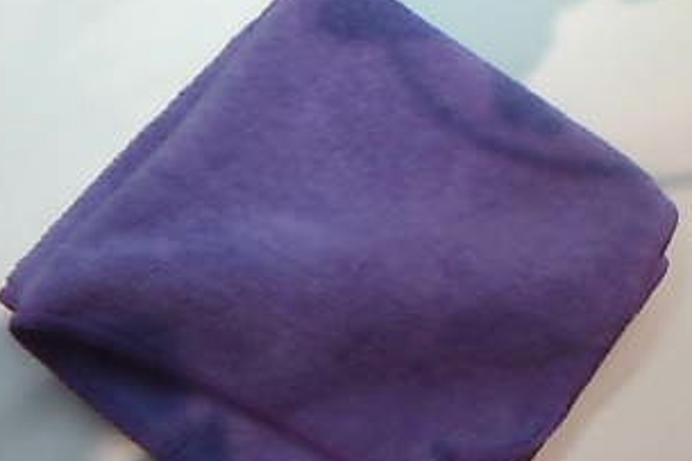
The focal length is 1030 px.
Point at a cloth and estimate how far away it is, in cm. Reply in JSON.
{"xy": [364, 266], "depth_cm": 29.3}
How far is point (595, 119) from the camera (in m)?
0.363
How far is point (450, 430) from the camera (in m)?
0.304
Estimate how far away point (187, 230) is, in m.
0.290
